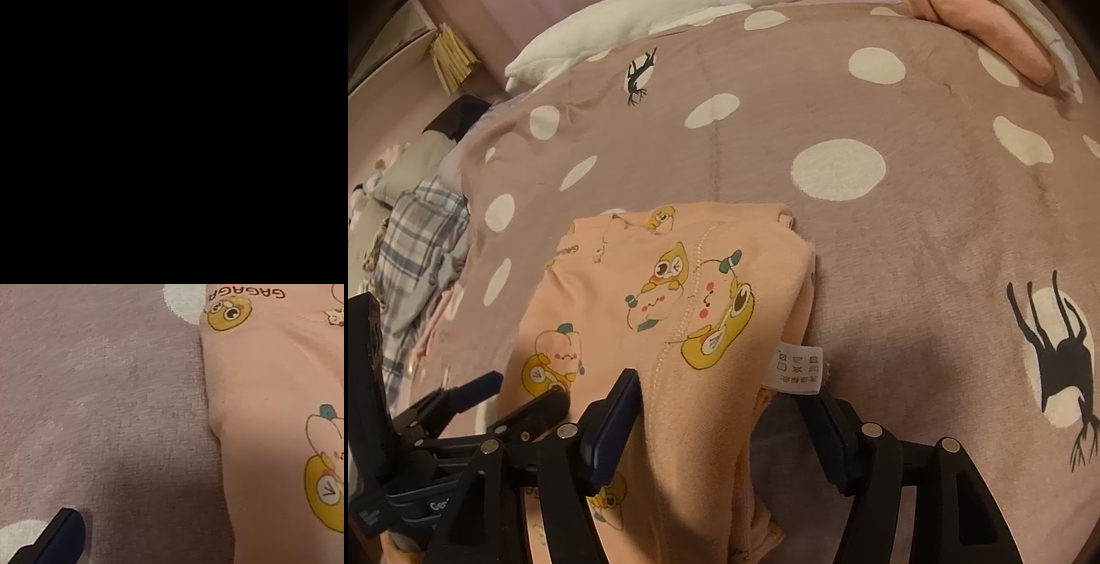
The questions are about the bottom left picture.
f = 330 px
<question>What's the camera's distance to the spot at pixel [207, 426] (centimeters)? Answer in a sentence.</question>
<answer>The spot at pixel [207, 426] has a depth from the camera of 14cm.</answer>
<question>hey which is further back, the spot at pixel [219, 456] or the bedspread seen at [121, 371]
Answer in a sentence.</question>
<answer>Depth comparison of the spot at pixel [219, 456] and the bedspread seen at [121, 371]: the farther is the bedspread seen at [121, 371].</answer>
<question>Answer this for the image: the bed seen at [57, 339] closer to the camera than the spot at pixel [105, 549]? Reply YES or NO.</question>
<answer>NO</answer>
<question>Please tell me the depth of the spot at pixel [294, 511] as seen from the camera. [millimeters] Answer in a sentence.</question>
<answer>From the viewpoint of this photo, the spot at pixel [294, 511] is 91mm away.</answer>
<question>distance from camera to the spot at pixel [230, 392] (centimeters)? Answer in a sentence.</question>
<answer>The spot at pixel [230, 392] sits 11cm from the camera.</answer>
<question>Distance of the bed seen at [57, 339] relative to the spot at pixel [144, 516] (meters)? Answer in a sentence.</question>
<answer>distance from the spot at pixel [144, 516] to the bed seen at [57, 339] is roughly 0.11m</answer>
